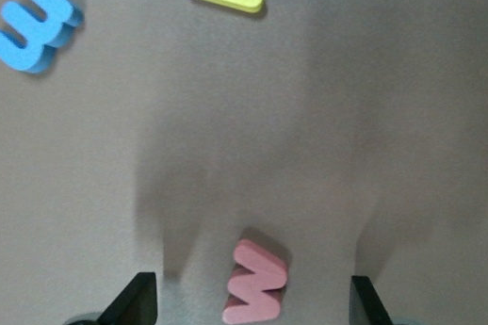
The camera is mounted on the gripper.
The arm's lateral step to align the jaws with the blue lowercase letter is 90mm left.
